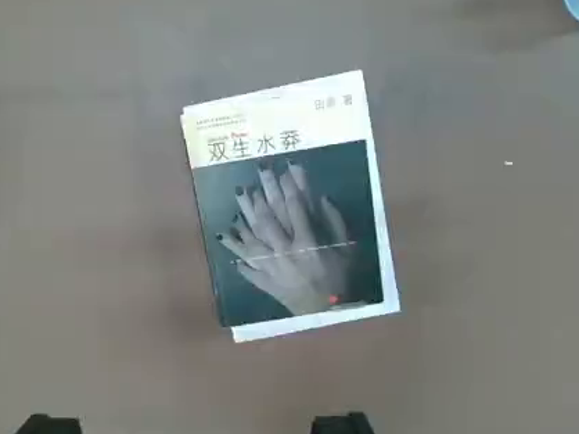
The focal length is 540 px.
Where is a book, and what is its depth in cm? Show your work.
Pixel: (283, 160)
Endpoints: (270, 88), (315, 327)
Apparent size = √((315 - 270)² + (327 - 88)²) = 243 px
Physical size ≈ 23.6 cm
Distance = focal length × physical size / apparent size = 540 × 23.6 / 243 = 52.4 cm
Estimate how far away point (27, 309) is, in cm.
58.7
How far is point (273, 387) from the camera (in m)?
0.61
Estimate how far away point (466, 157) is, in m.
0.55
